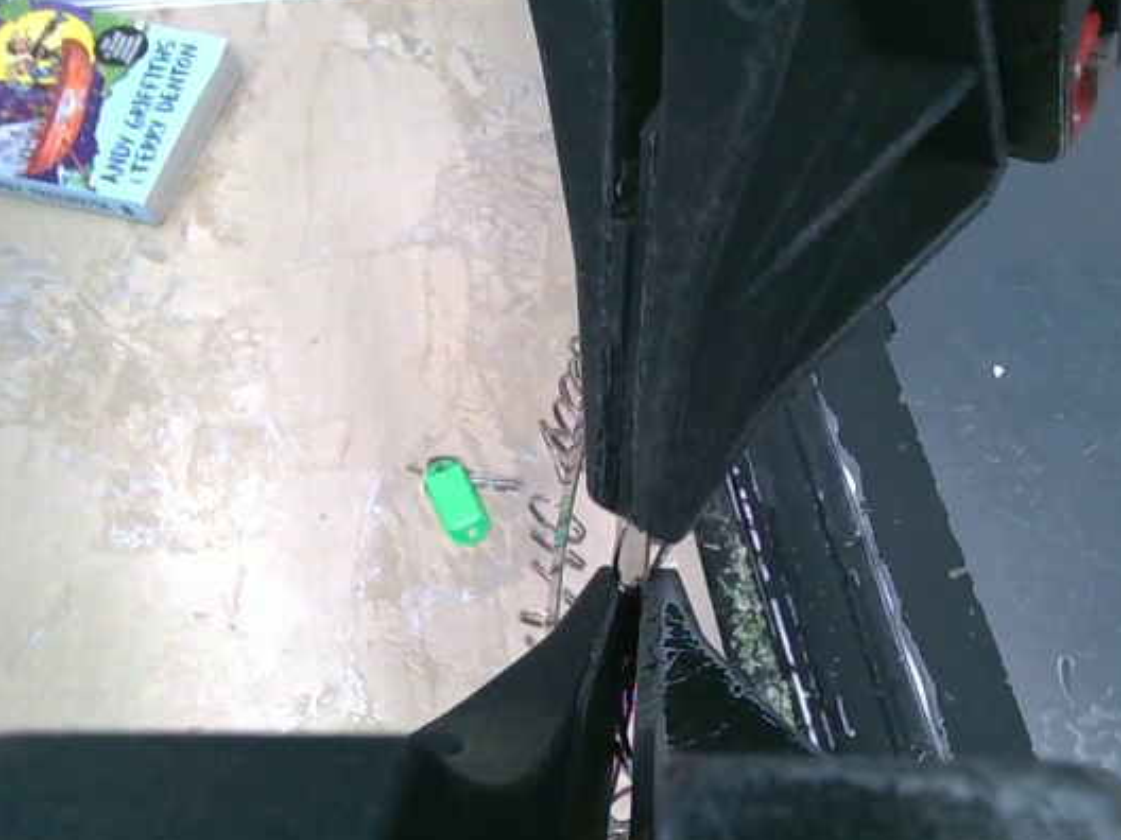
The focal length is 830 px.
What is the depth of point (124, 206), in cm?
47.8
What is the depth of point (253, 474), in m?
0.437
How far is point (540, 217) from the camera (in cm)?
52.3
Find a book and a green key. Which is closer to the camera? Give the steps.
Book: at (109, 100), depth ≈ 49.6 cm
Green key: at (457, 503), depth ≈ 43.9 cm
Compare the depths: 43.9 < 49.6
Closer to the camera: green key
